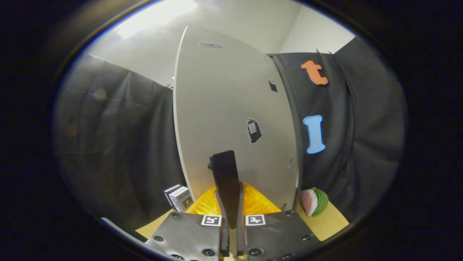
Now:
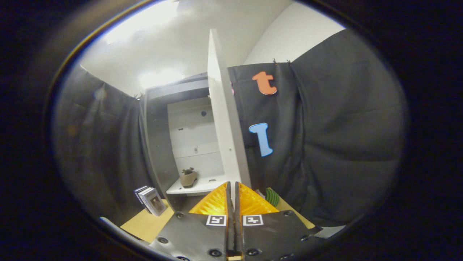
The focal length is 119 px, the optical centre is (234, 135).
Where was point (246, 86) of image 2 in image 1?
[297, 74]
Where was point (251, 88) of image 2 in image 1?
[302, 76]
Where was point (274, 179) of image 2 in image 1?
[323, 179]
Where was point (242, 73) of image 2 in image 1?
[289, 60]
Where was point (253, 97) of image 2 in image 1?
[305, 86]
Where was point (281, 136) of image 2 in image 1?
[335, 131]
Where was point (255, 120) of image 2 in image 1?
[309, 112]
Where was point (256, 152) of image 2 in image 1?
[309, 148]
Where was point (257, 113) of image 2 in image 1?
[311, 104]
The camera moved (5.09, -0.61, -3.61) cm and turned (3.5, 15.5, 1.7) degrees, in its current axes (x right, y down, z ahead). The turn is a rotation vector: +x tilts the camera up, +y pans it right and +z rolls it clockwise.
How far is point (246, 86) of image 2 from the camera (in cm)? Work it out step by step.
Match in image 1: (297, 74)
Lens distortion: too large to triangulate
Depth ≈ 32.0 cm
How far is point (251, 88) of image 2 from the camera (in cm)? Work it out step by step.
Match in image 1: (302, 76)
Lens distortion: too large to triangulate
Depth ≈ 31.9 cm
